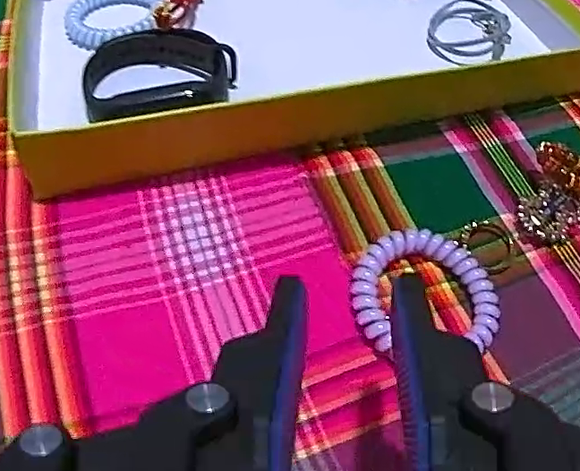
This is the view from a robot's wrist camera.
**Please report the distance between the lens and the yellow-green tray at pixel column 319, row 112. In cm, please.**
Depth: 20.3 cm.

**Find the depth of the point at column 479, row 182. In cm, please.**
I'd say 21.9 cm.

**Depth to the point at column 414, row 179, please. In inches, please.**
The depth is 8.5 in.

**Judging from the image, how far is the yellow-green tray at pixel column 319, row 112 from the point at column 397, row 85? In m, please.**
Somewhere around 0.033 m.

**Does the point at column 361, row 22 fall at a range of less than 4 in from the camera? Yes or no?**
no

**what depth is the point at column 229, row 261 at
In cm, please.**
Around 18.8 cm.

